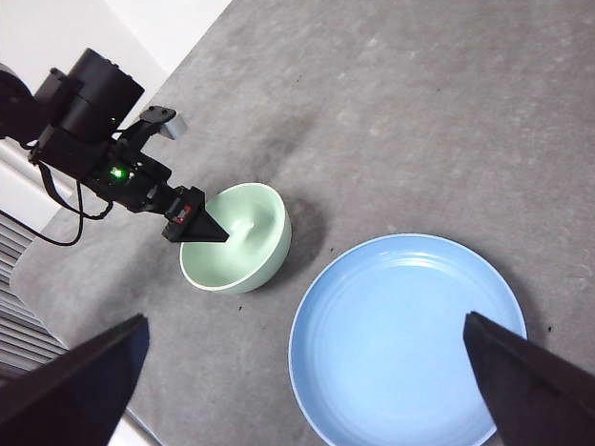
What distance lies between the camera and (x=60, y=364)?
93mm

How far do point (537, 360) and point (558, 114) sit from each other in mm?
418

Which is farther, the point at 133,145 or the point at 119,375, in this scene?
the point at 133,145

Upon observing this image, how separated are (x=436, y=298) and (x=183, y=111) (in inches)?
22.19

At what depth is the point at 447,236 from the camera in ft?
1.346

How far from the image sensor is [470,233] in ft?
1.317

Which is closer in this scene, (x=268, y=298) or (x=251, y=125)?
(x=268, y=298)

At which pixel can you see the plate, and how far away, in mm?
[408,344], 369 mm

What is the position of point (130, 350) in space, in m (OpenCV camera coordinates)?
(-0.043, 0.033, 0.112)

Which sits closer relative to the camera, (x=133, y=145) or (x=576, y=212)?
(x=576, y=212)

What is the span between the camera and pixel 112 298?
1.897ft

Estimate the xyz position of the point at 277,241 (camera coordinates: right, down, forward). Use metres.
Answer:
(-0.020, 0.019, 0.440)

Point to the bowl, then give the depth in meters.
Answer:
[252,244], 0.513 meters

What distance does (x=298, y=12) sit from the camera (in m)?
0.766

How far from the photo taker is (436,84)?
1.718 feet

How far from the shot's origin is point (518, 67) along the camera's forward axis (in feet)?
1.577

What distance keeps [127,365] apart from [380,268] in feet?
1.080

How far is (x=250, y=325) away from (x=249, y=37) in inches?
22.21

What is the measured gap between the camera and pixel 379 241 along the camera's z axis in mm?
414
